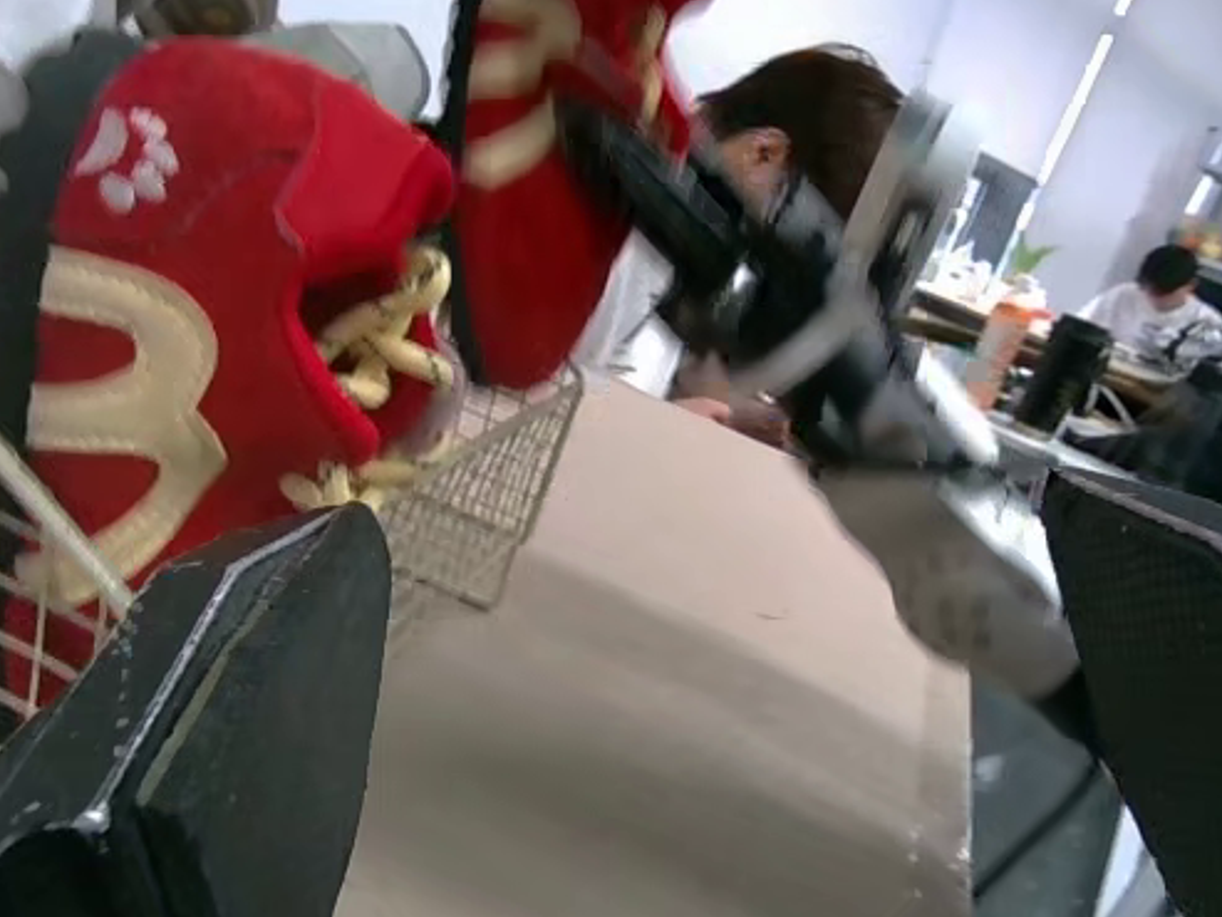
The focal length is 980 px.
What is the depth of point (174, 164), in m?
0.15
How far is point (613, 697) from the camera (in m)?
0.38
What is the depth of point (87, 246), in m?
0.16
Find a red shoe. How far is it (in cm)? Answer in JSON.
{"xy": [244, 201], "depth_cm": 15.4}
